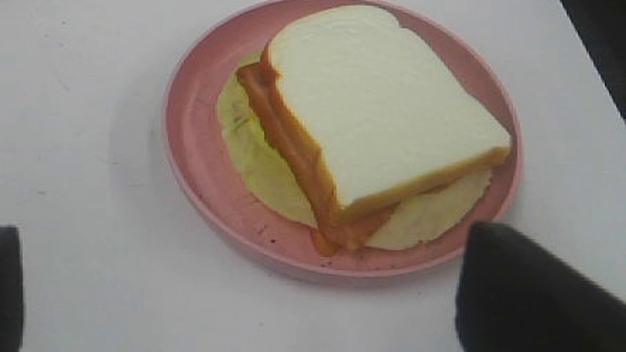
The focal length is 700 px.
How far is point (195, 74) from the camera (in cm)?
44.7
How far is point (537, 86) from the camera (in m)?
0.477
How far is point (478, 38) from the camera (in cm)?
50.4
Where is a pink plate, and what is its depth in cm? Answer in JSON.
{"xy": [277, 242], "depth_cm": 38.9}
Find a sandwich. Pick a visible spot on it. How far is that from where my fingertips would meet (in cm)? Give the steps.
Where the fingertips would meet: at (243, 274), depth ≈ 12.0 cm
Sandwich: at (346, 108), depth ≈ 39.1 cm
Forward = object depth − fingertip depth = 39.1 − 12.0 = 27.1 cm
Right of the fingertips ≈ 5.8 cm
Down from the fingertips ≈ -2.2 cm
Straight-line distance = √(forward² + right² + down²) = √(27.1² + 5.8² + (-2.2)²) = 27.8 cm
